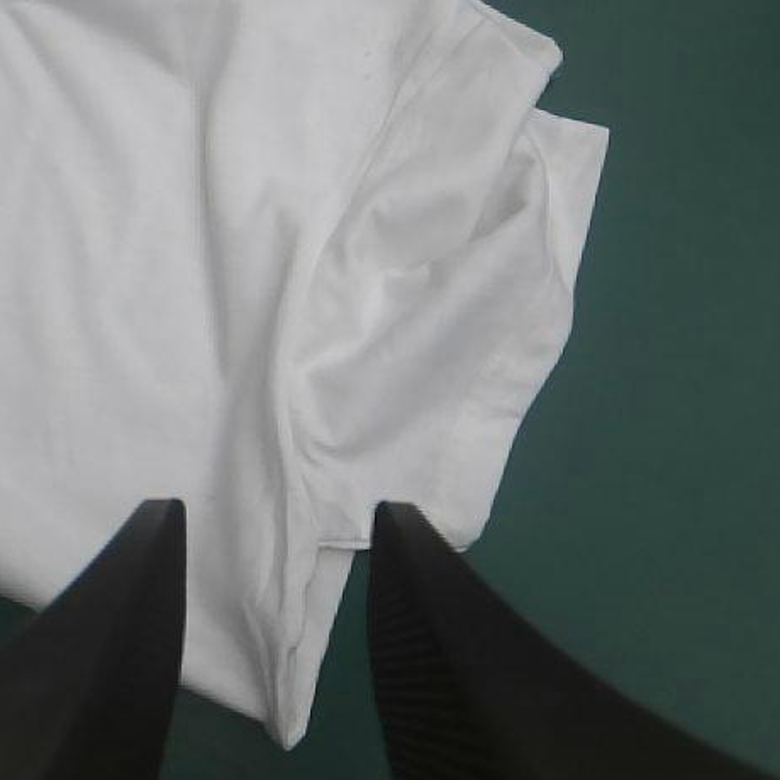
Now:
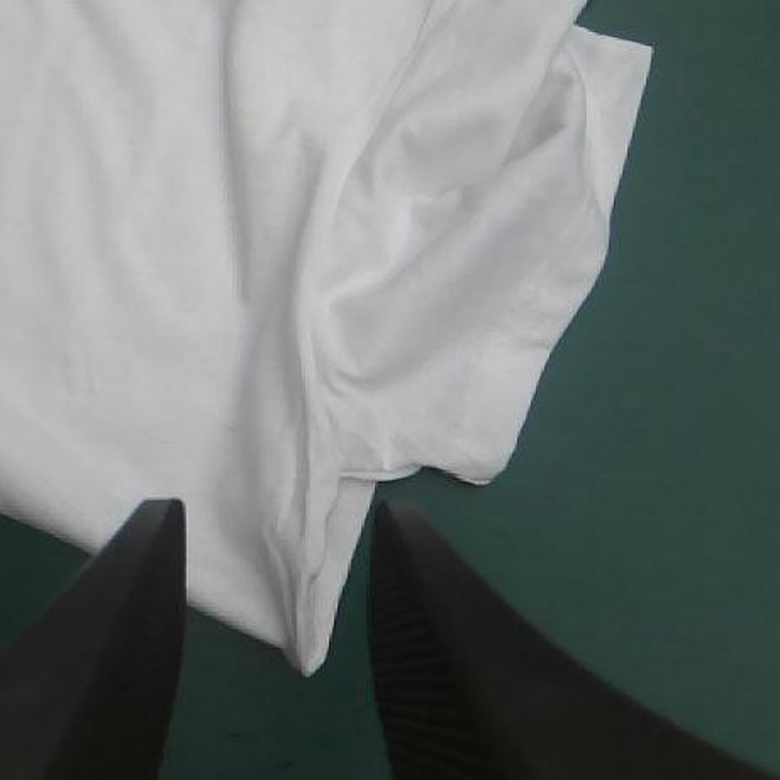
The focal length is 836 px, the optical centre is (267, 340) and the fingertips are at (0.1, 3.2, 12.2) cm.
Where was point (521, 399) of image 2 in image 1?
[494, 467]
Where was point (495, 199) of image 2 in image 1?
[463, 274]
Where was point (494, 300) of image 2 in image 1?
[465, 370]
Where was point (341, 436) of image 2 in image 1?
[319, 506]
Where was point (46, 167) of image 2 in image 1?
[29, 244]
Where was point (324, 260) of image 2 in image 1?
[300, 333]
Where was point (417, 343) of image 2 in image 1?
[392, 412]
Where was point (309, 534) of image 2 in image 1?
[288, 606]
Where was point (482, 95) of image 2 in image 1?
[447, 176]
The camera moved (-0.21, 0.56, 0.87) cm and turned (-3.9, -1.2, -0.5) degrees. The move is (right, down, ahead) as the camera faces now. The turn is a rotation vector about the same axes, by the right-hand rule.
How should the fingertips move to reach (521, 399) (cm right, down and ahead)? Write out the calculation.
In image 1: (494, 467)
Lens distortion: small
Without the rotation = (494, 467) rotated by (3.9, 1.2, 0.5) degrees = (510, 412)
Shift in y = 412 - 399 = 13 px
Pixels from centre = 412 - 340 = 72 px
Depth = (focal length × move down - pixels from centre × move ahead) / shift = (836 × 0.56 - 72 × 0.87) / 13 = (468.16 - 62.64) / 13 = 405.52 / 13 = 31.2 cm
Right of the camera = (x - centre x) × depth / focal length = (521 - 267) × 31.2 / 836 = 9.5 cm
Down from the camera = (y - centre y) × depth / focal length = (399 - 340) × 31.2 / 836 = 2.2 cm
From the fingertips = (right, down, depth) - fingertips = (9.5, 2.2, 31.2) - (0.1, 3.2, 12.2) = (9.4, -1.0, 19.0) cm
If I closed now, would that point be between the fingertips? no
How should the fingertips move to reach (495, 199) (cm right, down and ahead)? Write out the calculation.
In image 1: (463, 274)
Lens distortion: small
Without the rotation = (463, 274) rotated by (3.9, 1.2, 0.5) degrees = (484, 218)
Shift in y = 218 - 199 = 19 px
Pixels from centre = 218 - 340 = -122 px
Depth = (focal length × move down - pixels from centre × move ahead) / shift = (836 × 0.56 - (-122) × 0.87) / 19 = (468.16 - (-106.14)) / 19 = 574.3 / 19 = 30.2 cm
Right of the camera = (x - centre x) × depth / focal length = (495 - 267) × 30.2 / 836 = 8.2 cm
Down from the camera = (y - centre y) × depth / focal length = (199 - 340) × 30.2 / 836 = -5.1 cm
From the fingertips = (right, down, depth) - fingertips = (8.2, -5.1, 30.2) - (0.1, 3.2, 12.2) = (8.1, -8.3, 18.0) cm
If I closed now, would that point be between the fingertips? no
